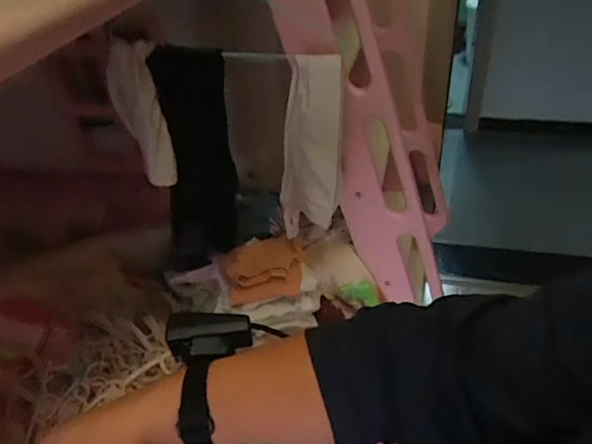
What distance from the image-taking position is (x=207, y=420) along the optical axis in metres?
0.392

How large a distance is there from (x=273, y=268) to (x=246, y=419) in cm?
73.9

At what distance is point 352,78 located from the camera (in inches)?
42.44

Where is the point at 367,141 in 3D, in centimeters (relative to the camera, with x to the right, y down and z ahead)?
(15.0, -16.8, 109.3)

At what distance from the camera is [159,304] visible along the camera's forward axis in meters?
1.264

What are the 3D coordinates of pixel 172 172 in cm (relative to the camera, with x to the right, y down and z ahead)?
(-22.1, -9.0, 93.5)

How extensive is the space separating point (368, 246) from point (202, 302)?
436 millimetres

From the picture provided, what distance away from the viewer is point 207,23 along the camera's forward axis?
1.128 meters

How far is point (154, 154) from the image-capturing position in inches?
36.32

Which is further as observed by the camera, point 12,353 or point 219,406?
point 12,353

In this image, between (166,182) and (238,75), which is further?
(238,75)

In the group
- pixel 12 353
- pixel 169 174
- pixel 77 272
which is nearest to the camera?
pixel 169 174

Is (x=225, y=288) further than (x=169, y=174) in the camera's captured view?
Yes

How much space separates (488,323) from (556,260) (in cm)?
210.2

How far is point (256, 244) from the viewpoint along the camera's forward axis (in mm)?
1228

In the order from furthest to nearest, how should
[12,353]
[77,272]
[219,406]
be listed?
[77,272] > [12,353] > [219,406]

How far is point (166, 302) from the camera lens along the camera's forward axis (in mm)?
1274

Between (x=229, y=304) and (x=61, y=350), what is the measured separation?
1.236 ft

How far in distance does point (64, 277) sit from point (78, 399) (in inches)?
22.19

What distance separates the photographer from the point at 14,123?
1.847 metres

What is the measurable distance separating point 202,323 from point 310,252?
0.795m

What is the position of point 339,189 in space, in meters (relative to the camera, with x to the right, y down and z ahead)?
(0.095, -0.071, 1.139)

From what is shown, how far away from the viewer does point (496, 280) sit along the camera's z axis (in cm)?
205.1
